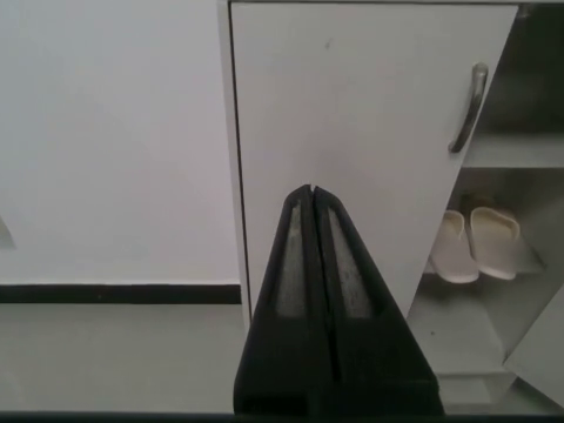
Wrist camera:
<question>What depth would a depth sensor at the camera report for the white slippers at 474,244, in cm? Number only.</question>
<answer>70.3</answer>
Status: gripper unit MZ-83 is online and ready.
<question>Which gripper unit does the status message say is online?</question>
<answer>The status message says gripper unit MZ-83 is online.</answer>
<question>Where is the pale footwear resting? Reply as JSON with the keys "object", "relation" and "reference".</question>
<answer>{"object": "pale footwear", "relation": "on", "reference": "cabinet shelf"}</answer>
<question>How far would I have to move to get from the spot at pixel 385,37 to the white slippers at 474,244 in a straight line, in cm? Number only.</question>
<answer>48.2</answer>
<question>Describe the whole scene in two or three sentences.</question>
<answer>A white cabinet stands with a door open, showing shelves on the right with a pair of pale slippers on one of them. To the left is a plain white wall with a dark strip along its base, above a light floor. The dark gripper reaches up from the bottom of the view in front of the cabinet door.</answer>
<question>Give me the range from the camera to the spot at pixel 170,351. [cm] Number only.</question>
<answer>95.0</answer>
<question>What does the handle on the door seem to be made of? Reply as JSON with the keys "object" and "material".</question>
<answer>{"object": "door handle", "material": "metal"}</answer>
